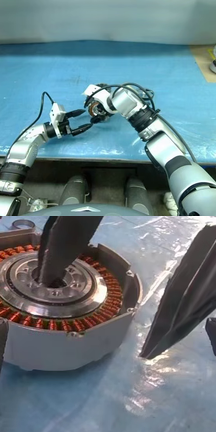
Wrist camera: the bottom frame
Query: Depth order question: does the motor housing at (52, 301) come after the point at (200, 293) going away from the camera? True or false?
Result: true
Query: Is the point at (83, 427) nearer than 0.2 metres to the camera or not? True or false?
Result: true
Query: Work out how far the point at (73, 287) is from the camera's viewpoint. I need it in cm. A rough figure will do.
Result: 14 centimetres from the camera.
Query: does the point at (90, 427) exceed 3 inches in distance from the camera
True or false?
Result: true
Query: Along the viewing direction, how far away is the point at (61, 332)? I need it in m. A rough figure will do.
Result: Estimated at 0.12 metres.
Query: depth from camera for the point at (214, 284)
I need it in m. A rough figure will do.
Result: Its depth is about 0.10 metres.
